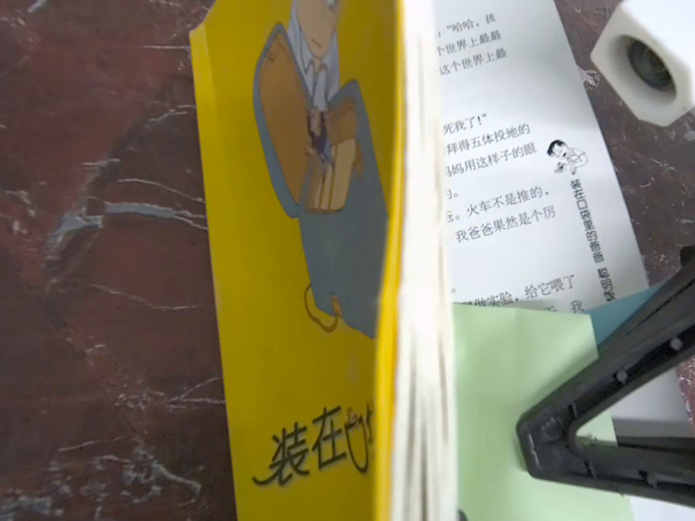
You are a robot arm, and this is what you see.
Operator: Tell me which of point (222, 116) and point (615, 314) sits nearer to the lens. Reply in plain English.
Robot: Looking at point (222, 116) and point (615, 314), the camera sits closer to point (615, 314).
Operator: What's the camera depth reading for point (264, 65) (cm)? Reply in plain English.
Robot: In this image, the depth of point (264, 65) is roughly 15.6 cm.
Operator: Is point (380, 435) or point (35, 88) the nearer one? Reply in plain English.
Robot: Of point (380, 435) and point (35, 88), the camera is closer to point (380, 435).
Operator: distance camera point (0, 253)
[cm] Reply in plain English.
Robot: The z-distance from the camera to point (0, 253) is 16.9 cm.
Operator: At what distance from the camera does point (634, 98) appear (cm)? Reply in plain English.
Robot: Point (634, 98) is at a depth of 13.0 cm.
Operator: need distance point (0, 253) to point (222, 116)
[cm] Reply in plain English.
Robot: Straight-line distance, point (0, 253) to point (222, 116): 8.2 cm.
